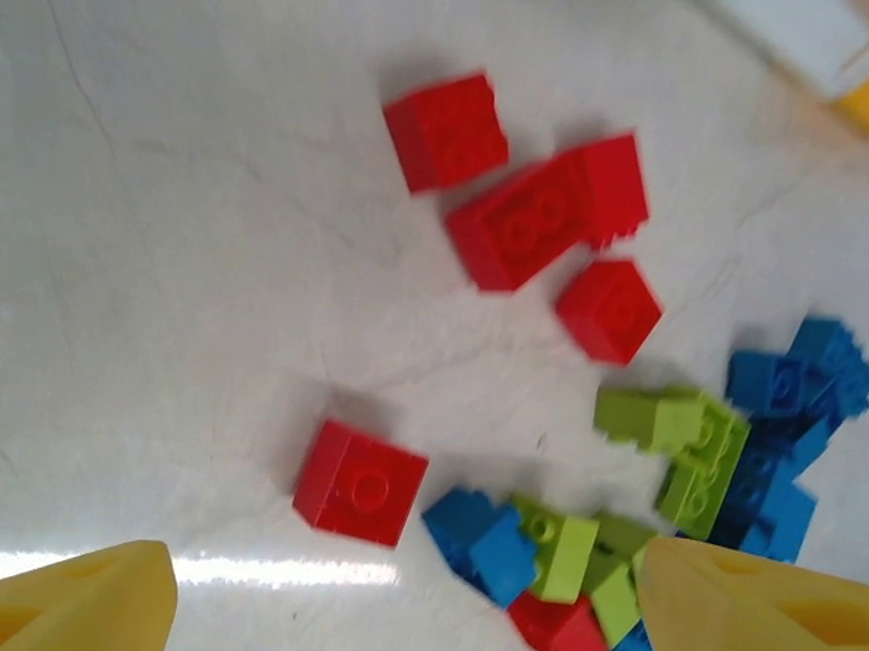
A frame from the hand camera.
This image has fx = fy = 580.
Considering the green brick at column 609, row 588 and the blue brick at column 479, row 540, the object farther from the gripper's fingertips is the green brick.
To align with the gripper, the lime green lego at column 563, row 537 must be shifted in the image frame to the left.
